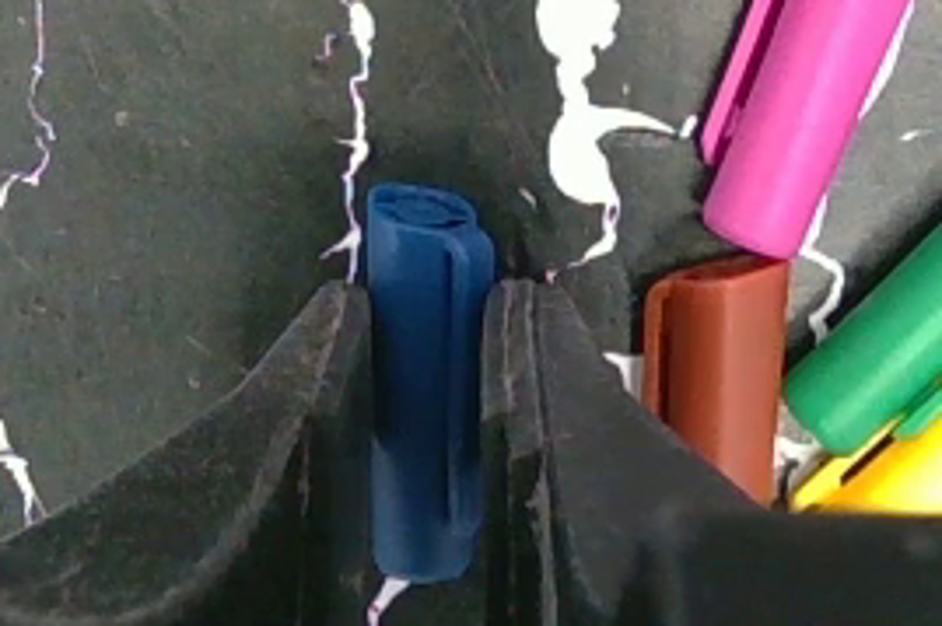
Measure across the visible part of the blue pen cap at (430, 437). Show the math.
True size ≈ 4.2 cm
Edges: (430, 190), (430, 578)
Size in pixels = 578 - 190 = 388 px
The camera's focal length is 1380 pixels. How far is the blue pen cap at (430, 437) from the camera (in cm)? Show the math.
Distance = focal length × true size / size in pixels = 1380 × 4.2 / 388 = 14.9 cm
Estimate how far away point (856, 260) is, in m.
0.15
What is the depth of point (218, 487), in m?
0.09
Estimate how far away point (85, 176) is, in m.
0.15
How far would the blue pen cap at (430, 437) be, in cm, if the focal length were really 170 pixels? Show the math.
Distance = focal length × true size / size in pixels = 170 × 4.2 / 388 = 1.8 cm
